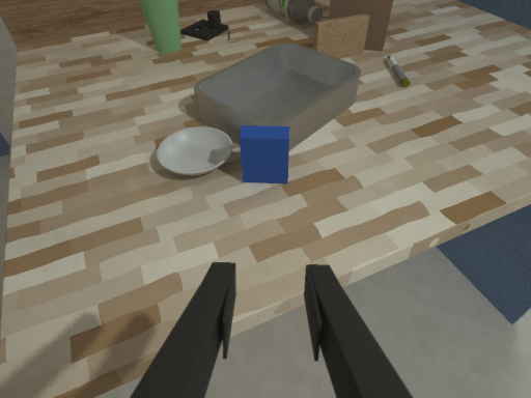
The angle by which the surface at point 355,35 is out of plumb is 0 degrees.
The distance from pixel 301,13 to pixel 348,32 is 16.3 centimetres.
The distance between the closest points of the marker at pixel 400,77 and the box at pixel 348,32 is 4.7 centimetres.
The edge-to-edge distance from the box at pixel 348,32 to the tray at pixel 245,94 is 4.8 centimetres.
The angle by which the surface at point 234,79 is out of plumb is 0 degrees.
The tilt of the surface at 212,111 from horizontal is 90 degrees.
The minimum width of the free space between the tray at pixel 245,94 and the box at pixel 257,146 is 2.7 centimetres.
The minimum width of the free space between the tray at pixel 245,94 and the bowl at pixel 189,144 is 1.3 centimetres.
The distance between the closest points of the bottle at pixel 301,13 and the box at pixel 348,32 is 11.9 centimetres.
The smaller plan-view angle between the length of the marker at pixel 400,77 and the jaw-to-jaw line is 86 degrees.
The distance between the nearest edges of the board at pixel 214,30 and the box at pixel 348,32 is 23.1 centimetres.
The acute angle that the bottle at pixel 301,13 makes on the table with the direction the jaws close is 58 degrees.
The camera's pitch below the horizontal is 46 degrees.
